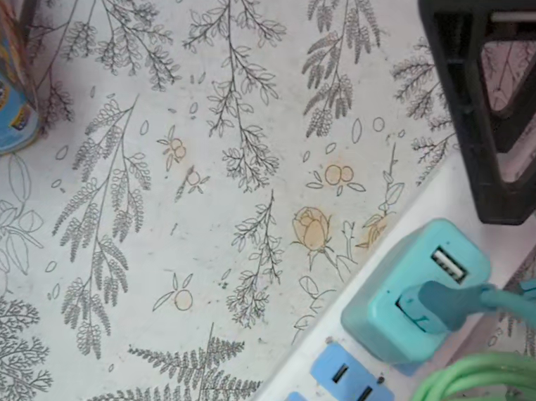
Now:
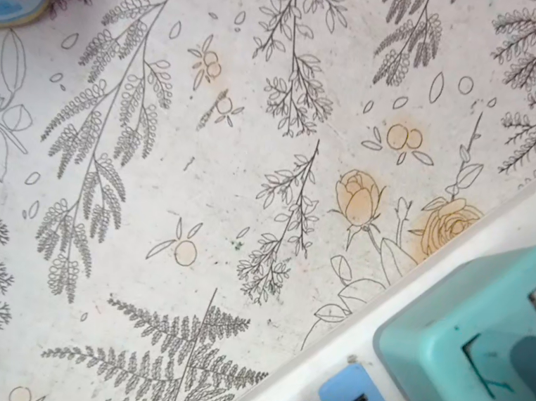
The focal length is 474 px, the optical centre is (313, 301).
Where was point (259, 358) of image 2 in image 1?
[257, 370]
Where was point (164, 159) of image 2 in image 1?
[153, 230]
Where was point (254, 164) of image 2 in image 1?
[225, 219]
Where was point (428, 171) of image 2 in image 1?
[362, 196]
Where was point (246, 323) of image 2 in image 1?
[241, 345]
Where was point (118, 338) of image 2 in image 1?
[142, 379]
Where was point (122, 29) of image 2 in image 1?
[102, 135]
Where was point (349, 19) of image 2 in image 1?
[279, 92]
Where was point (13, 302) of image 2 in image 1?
[52, 368]
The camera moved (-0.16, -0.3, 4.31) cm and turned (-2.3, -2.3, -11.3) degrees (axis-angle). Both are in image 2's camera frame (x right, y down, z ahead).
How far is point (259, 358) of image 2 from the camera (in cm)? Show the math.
Match in image 1: (257, 370)
Lens distortion: small
Without the rotation = (257, 370) rotated by (2.3, 2.3, 11.3) degrees = (266, 340)
Parallax in y = 340 - 358 = -18 px
Pixels from centre = 340 - 301 = 39 px
Depth = (focal length * move down - pixels from centre * move ahead) / parallax = (474 * (-0.3) - 39 * 4.31) / (-18) = (-142.2 - 168.09) / (-18) = -310.29 / (-18) = 17.2 cm
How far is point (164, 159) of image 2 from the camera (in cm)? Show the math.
Match in image 1: (153, 230)
Lens distortion: small, but non-square pixels can throw off triangulation
Depth by eye: about 17.0 cm
